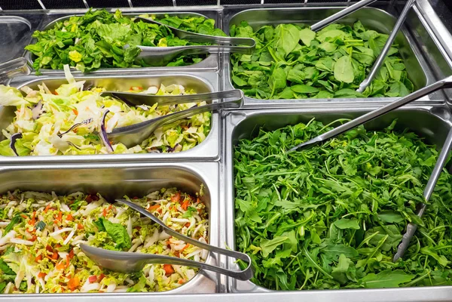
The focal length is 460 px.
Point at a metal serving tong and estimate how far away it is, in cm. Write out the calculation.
Location: (148, 258)
Endpoints: (80, 246), (250, 261)
Apparent size = sqrt((250 - 80)^2 + (261 - 246)^2) = 171 px
True size ≈ 19.5 cm
Depth = focal length * true size / apparent size = 460 * 19.5 / 171 = 52.5 cm
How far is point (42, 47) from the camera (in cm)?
72.4
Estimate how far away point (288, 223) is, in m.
0.55
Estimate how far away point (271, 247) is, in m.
0.54
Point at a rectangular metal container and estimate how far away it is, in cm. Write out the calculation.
Location: (125, 84)
Endpoints: (0, 124), (217, 113)
Apparent size = sqrt((217 - 0)^2 + (124 - 113)^2) = 217 px
True size ≈ 33.1 cm
Depth = focal length * true size / apparent size = 460 * 33.1 / 217 = 70.2 cm
